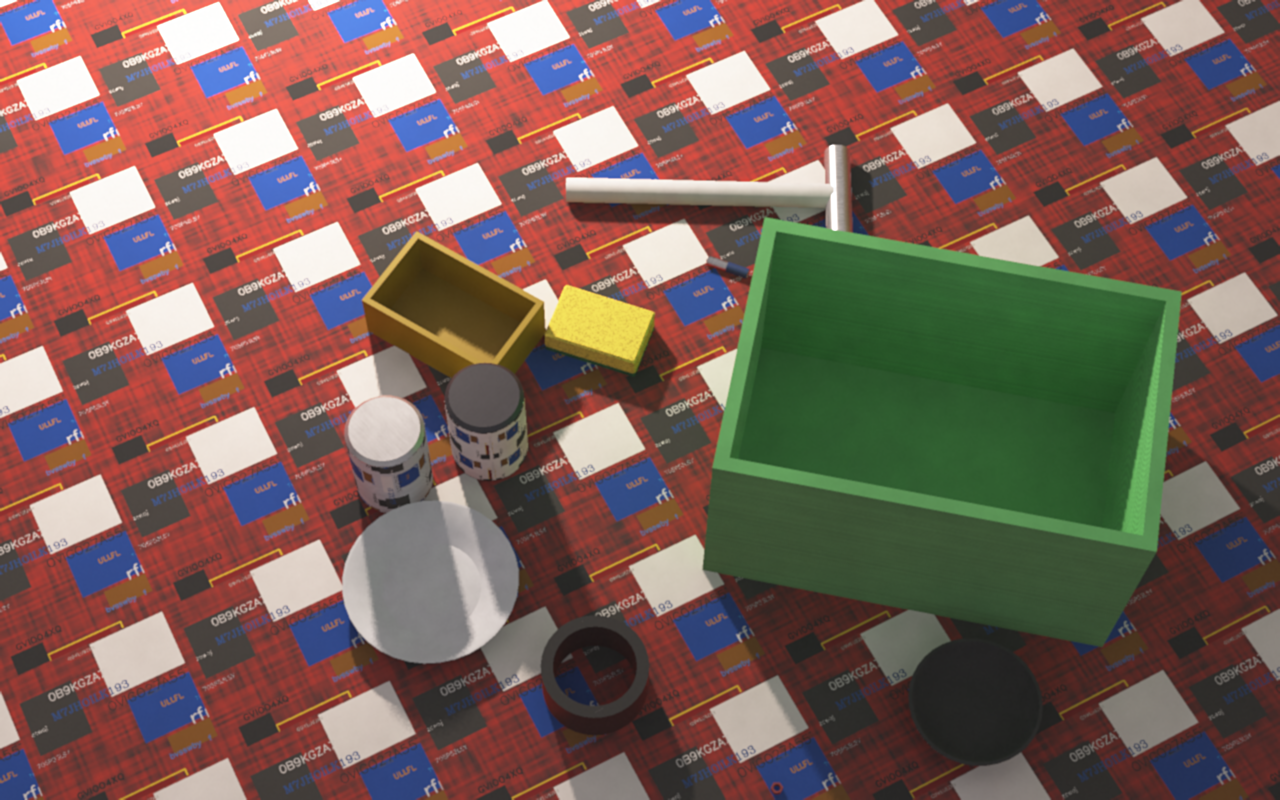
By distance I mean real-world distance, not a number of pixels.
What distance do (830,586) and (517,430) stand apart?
1.074ft

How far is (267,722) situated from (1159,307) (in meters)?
0.892

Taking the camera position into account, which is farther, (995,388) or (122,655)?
(995,388)

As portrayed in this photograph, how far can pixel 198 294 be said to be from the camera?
2.124 meters

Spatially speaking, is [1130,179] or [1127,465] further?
[1130,179]

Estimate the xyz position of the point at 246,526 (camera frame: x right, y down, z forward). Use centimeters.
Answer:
(-37.6, 12.1, 200.4)

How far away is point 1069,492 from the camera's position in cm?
202.9

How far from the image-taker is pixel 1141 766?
1.904 meters

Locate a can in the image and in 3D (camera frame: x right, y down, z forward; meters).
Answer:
[486,421], at (-0.142, 0.020, 1.937)

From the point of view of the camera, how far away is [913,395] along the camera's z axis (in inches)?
81.76

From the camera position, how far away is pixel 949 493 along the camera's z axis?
202.7 centimetres

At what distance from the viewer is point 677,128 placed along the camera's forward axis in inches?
87.68

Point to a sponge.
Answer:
[599, 330]

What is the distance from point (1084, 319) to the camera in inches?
76.10

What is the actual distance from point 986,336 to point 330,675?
0.693 meters

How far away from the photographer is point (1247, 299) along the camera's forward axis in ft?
7.012

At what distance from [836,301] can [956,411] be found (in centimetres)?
18.0

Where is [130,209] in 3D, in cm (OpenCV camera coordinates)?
(-52.7, -19.7, 217.0)

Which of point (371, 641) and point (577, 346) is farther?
point (577, 346)
